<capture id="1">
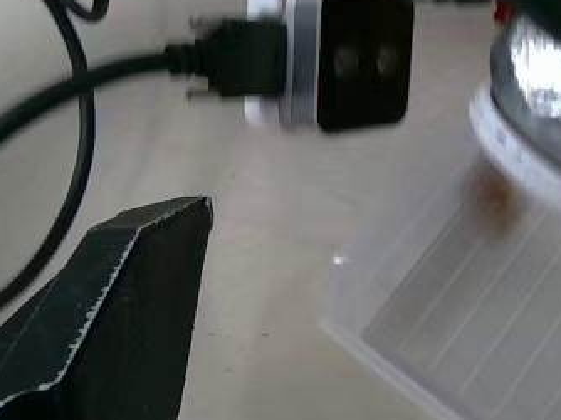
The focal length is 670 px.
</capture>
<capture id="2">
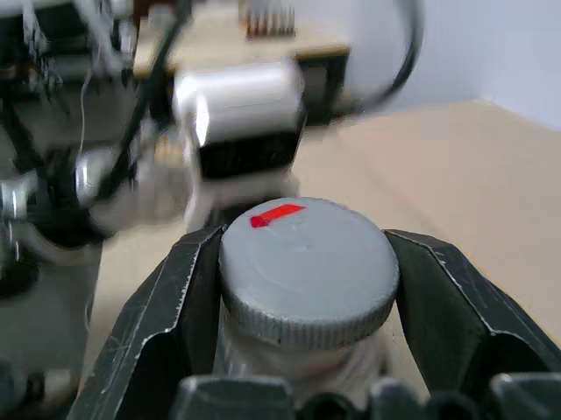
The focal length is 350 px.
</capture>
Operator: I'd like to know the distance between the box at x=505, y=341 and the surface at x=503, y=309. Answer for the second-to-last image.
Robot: 12 millimeters.
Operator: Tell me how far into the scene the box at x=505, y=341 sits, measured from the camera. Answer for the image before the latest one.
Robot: 228 millimeters.
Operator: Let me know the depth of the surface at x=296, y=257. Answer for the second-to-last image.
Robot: 257 millimeters.
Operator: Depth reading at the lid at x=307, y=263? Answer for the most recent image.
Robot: 87 millimeters.
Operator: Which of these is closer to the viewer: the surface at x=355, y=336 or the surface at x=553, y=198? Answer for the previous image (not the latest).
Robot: The surface at x=553, y=198.
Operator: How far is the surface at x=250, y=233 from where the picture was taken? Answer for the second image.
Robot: 95 millimeters.
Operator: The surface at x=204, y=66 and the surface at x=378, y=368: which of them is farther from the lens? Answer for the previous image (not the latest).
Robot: The surface at x=378, y=368.
